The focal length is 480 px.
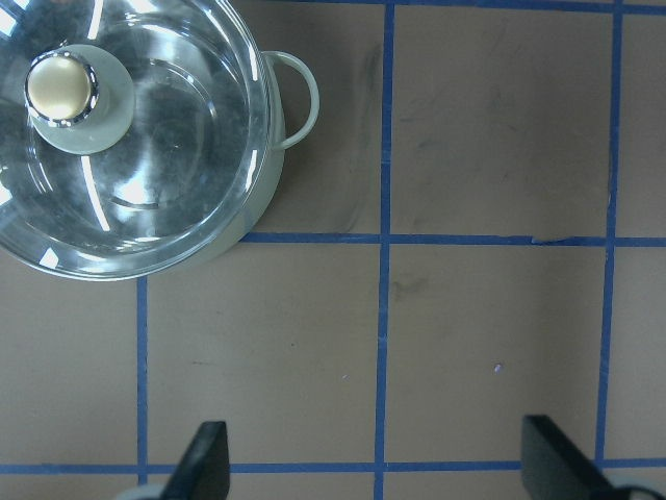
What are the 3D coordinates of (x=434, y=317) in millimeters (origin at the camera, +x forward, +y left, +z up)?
(498, -98, -73)

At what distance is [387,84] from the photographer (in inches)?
18.95

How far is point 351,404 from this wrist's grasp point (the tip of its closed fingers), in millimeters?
354

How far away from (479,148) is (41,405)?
0.515m

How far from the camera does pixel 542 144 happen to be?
493 mm

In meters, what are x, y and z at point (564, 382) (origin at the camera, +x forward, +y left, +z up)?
(0.509, -0.239, -0.144)

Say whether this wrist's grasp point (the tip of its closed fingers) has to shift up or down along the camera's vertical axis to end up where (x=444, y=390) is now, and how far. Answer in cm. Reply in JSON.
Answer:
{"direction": "down", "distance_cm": 9.0}

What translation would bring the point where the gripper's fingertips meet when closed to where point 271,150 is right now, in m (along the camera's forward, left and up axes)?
(0.202, 0.062, 0.132)

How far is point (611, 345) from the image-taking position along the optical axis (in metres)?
0.509

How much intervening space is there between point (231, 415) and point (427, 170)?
1.051 ft

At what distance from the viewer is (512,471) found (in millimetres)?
511

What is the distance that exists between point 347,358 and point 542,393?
0.211 m

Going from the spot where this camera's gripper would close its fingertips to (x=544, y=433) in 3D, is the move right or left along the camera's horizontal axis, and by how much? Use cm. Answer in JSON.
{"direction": "right", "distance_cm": 4.5}

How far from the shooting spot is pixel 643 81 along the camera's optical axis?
1.621 feet

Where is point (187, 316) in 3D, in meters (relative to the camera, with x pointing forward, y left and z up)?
(0.485, 0.153, -0.070)

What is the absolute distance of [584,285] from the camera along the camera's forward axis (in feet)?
1.653

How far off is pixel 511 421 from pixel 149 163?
0.438 meters

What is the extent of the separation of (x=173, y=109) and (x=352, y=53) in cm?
18.8

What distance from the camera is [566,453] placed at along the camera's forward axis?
121 millimetres

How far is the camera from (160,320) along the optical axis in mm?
484

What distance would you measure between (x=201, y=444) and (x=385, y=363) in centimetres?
38.6

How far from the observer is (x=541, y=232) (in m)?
0.498
